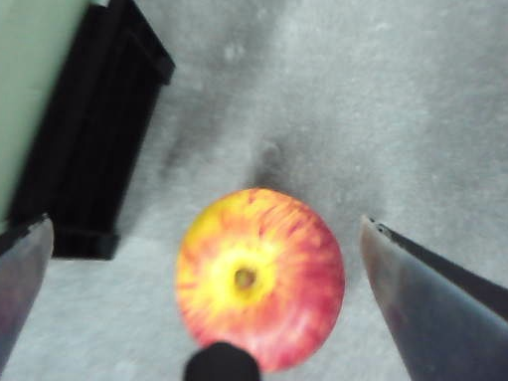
To line up with the apple seen at (260, 282), the gripper must shift right.
To be level with the apple seen at (260, 282), the gripper must still advance 25 mm.
For pointing at the apple seen at (260, 282), the required shift in the wrist image is down.
